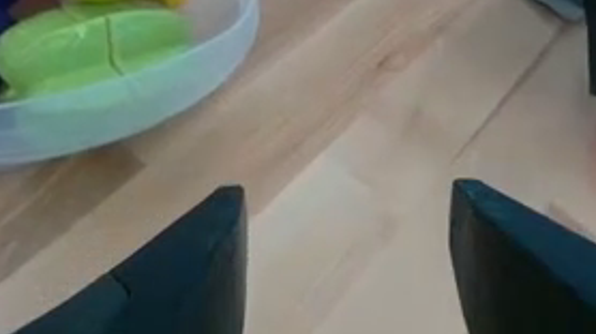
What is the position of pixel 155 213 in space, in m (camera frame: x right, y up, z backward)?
(-0.053, -0.016, -0.259)

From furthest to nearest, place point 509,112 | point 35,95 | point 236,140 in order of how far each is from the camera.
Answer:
point 509,112 → point 236,140 → point 35,95

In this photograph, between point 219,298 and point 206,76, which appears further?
point 206,76

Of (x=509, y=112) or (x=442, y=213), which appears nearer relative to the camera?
(x=442, y=213)

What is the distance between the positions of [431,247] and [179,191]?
0.335 ft

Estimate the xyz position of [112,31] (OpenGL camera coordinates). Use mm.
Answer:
(-65, 48, -237)

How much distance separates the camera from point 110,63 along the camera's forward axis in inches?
9.17

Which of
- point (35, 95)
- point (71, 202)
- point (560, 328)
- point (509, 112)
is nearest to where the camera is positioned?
point (560, 328)

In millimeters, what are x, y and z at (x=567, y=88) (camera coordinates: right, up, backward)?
(136, 40, -352)

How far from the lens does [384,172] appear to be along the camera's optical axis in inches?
11.65

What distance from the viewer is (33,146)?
0.688 ft

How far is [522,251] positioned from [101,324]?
0.154 ft

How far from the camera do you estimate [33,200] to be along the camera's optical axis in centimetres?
24.9

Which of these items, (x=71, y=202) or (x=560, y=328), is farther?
(x=71, y=202)

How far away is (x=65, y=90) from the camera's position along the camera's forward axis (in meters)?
0.21

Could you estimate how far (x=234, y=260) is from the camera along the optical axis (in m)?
0.09

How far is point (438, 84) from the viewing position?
0.33 metres

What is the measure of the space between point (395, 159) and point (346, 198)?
3.2cm

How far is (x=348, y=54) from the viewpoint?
12.85 inches

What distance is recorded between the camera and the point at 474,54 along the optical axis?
1.143 feet

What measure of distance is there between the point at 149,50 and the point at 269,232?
0.08 metres
